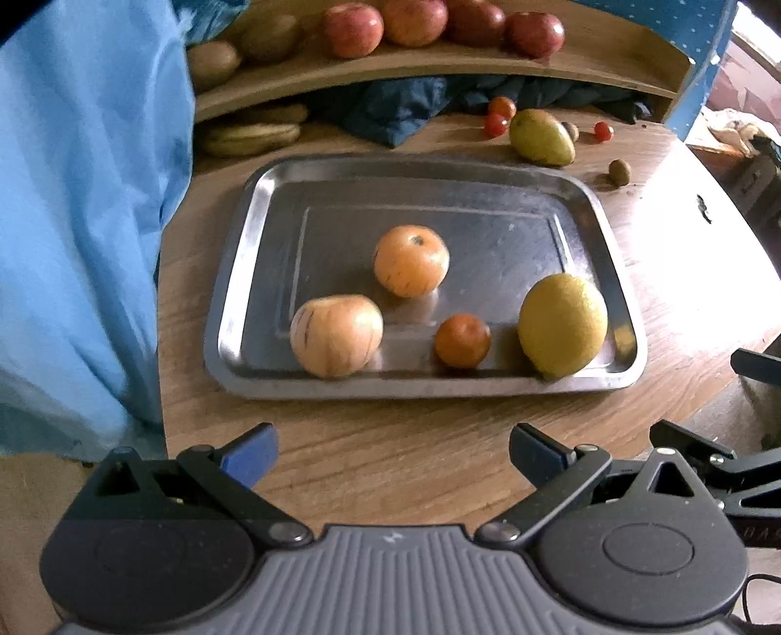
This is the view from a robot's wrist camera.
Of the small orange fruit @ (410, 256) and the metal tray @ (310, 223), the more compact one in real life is the small orange fruit.
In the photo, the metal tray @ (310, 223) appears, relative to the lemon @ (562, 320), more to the left.
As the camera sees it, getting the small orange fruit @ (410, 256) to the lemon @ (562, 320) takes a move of 0.085 metres right, 0.039 metres down and 0.025 metres back.
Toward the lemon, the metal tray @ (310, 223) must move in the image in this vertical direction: down.
